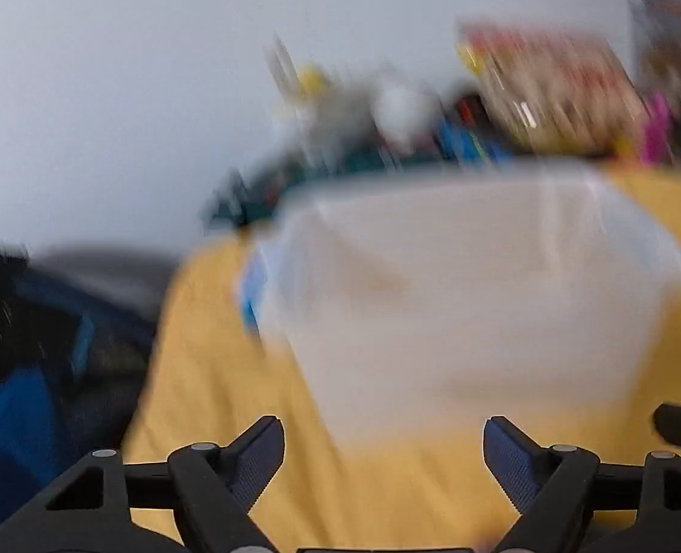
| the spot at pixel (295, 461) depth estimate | 31 centimetres |
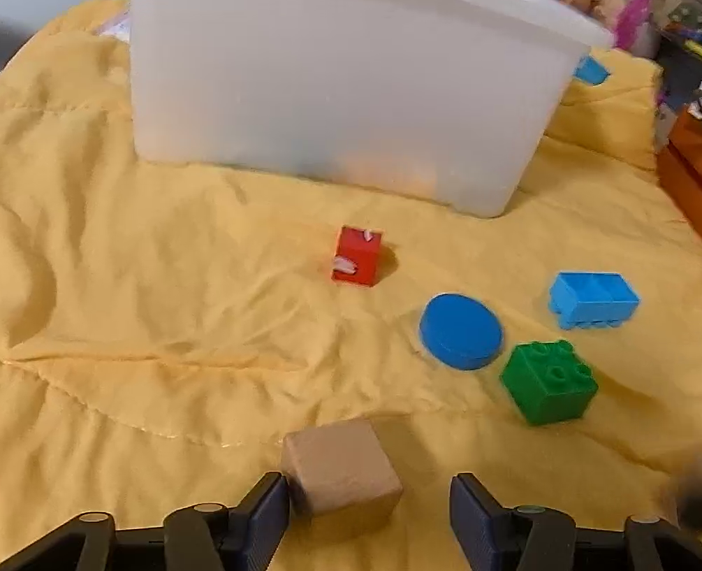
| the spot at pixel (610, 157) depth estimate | 43 centimetres |
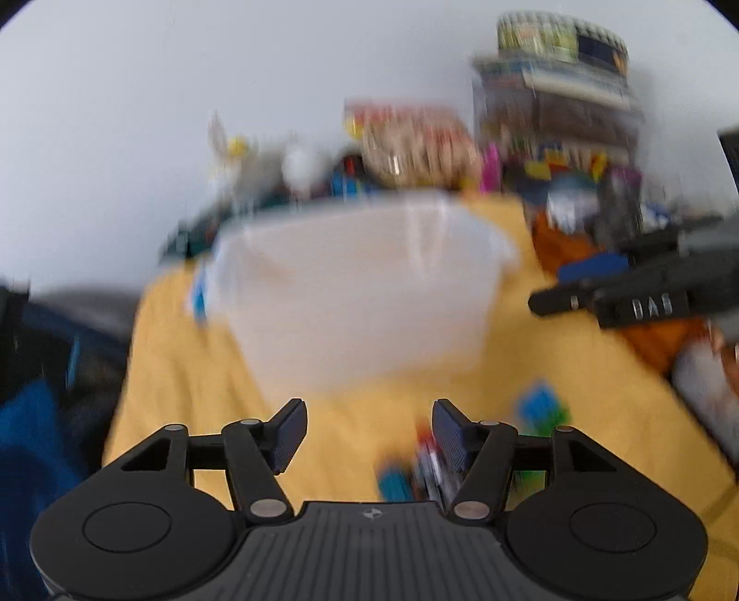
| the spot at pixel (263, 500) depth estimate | 6 centimetres |
